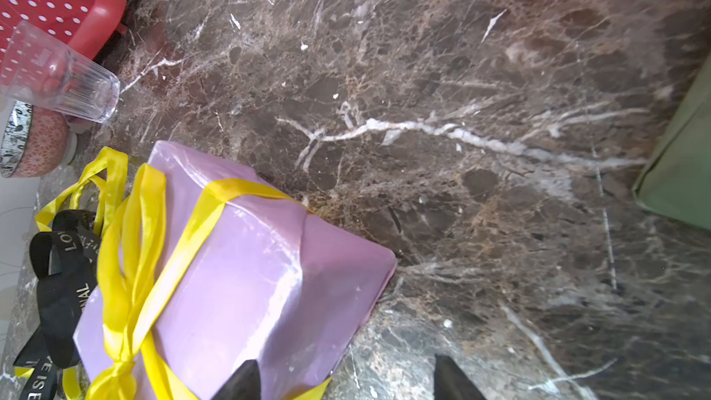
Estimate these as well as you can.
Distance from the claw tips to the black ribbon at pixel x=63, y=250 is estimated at 395 millimeters.
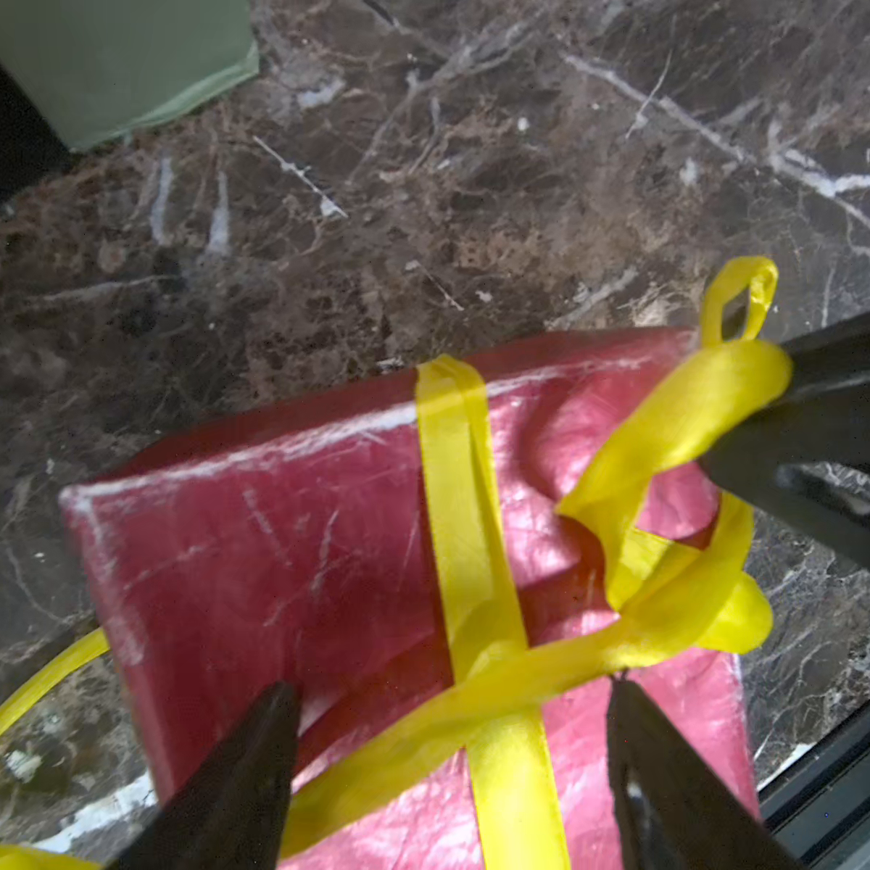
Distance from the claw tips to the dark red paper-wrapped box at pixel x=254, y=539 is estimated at 49 millimeters.
